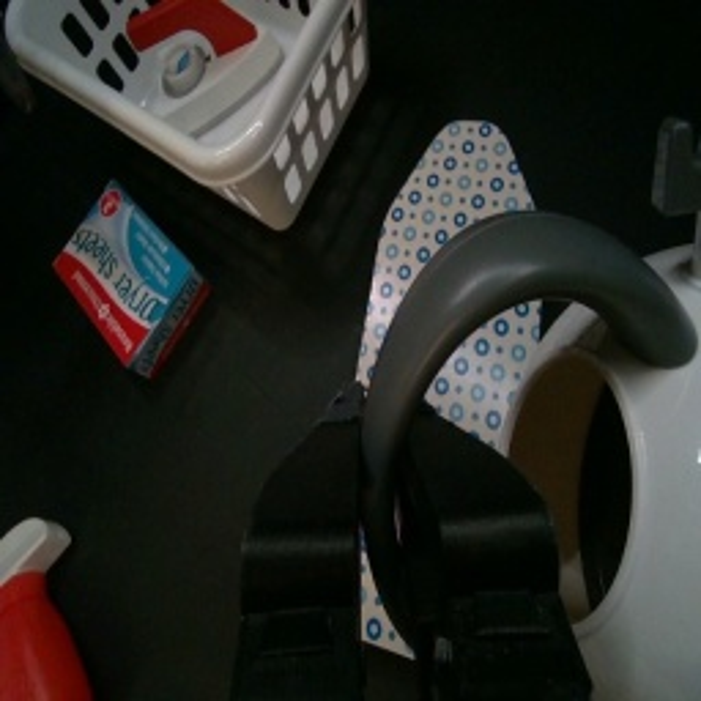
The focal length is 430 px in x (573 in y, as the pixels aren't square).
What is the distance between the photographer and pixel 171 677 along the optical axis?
0.976ft

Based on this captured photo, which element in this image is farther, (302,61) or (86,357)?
(86,357)

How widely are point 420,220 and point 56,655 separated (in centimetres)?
34.6

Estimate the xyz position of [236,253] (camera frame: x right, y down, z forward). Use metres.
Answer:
(-0.105, -0.065, 0.391)

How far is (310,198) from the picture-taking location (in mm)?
389

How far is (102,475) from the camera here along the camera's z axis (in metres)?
0.356

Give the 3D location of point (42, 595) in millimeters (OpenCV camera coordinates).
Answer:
(-232, 138, 318)

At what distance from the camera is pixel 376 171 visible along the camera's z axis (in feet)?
1.242

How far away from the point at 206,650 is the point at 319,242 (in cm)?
25.0

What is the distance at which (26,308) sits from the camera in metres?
0.434

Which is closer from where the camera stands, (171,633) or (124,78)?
(171,633)

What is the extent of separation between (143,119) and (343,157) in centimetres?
16.7

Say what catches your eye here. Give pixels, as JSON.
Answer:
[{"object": "dark grey arched handle", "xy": [521, 288]}]

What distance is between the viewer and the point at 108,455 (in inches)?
14.17

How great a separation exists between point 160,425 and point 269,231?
15.7 cm

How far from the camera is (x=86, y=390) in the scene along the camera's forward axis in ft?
1.262

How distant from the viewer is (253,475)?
328 mm
